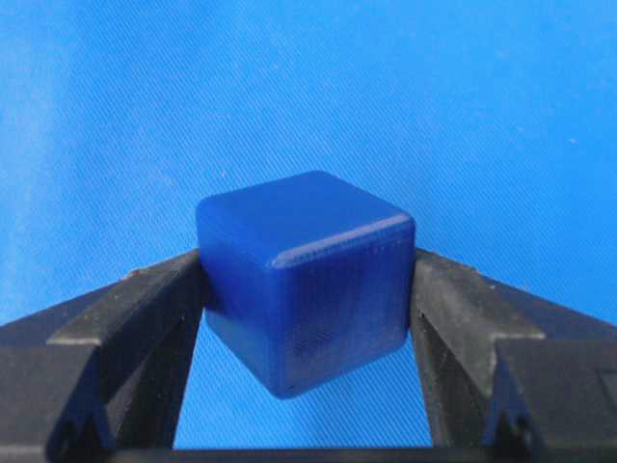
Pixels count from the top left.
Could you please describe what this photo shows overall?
A glossy, dark blue block sits between two black gripper fingers that reach in from the lower corners. Behind it is a plain, lighter blue surface with a fine woven-looking texture. Nothing else is clearly visible in the scene.
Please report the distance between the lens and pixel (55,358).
8.5 centimetres.
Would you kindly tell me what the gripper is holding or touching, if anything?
A dark blue block
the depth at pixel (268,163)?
22.6 centimetres.
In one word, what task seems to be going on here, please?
Grasping
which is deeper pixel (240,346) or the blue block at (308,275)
Pixel (240,346).
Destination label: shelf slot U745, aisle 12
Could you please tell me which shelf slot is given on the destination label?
Slot U745
